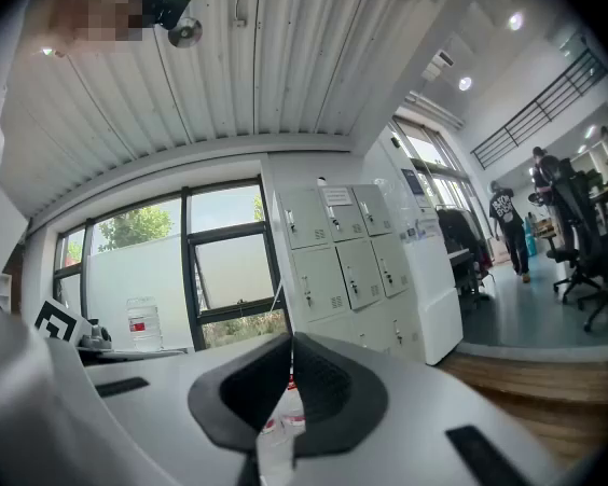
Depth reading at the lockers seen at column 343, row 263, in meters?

It's about 1.03 metres away.

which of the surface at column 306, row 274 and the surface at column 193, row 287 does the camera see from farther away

The surface at column 193, row 287 is further away.

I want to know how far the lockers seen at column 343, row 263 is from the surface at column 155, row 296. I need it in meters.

Just about 1.88 metres.

